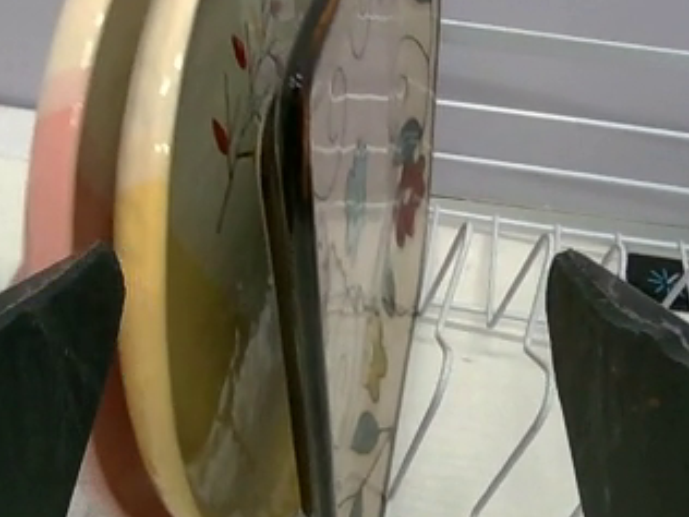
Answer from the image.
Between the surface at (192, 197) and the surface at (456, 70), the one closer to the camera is the surface at (192, 197).
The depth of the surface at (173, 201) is 19 centimetres.
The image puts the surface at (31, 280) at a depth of 12 centimetres.
